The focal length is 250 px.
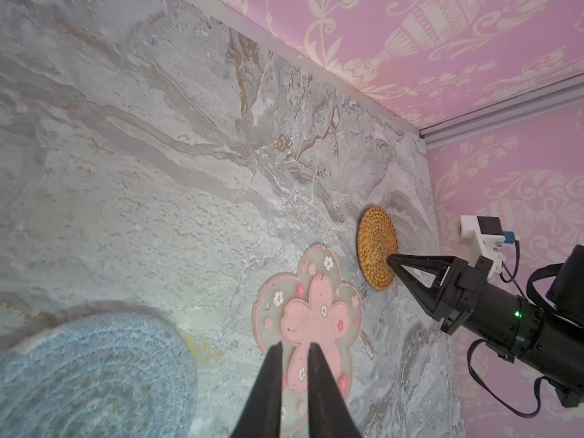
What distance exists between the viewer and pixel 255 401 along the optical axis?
6.6cm

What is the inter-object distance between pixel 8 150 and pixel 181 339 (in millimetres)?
127

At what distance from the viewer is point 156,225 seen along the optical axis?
0.160m

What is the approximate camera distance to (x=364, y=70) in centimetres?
35.2

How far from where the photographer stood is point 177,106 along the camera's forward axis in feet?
0.582

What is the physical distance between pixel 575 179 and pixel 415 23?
1.368ft

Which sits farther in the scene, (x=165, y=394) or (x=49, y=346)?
(x=165, y=394)

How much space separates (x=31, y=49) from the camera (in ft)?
0.424

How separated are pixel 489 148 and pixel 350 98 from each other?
1.239 feet

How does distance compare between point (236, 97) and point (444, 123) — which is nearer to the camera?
point (236, 97)

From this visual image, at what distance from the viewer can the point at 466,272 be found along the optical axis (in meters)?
0.264

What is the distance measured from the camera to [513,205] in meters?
0.488

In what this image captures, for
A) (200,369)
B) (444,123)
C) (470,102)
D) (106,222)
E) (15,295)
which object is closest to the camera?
(15,295)

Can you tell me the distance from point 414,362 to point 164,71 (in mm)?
464

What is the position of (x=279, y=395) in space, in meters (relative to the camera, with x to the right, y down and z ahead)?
(-0.004, 0.048, 0.073)

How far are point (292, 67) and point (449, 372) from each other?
1.864 ft

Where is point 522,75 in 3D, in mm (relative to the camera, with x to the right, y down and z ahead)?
(379, -222, 395)

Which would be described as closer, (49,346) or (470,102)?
(49,346)

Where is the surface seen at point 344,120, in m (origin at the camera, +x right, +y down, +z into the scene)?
(0.070, -0.123, 0.326)

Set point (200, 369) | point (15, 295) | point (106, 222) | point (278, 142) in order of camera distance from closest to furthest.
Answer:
point (15, 295)
point (106, 222)
point (200, 369)
point (278, 142)

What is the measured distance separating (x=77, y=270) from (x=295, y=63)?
26.5 centimetres

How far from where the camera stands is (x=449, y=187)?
0.569 meters

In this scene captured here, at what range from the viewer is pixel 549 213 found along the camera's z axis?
45.1cm
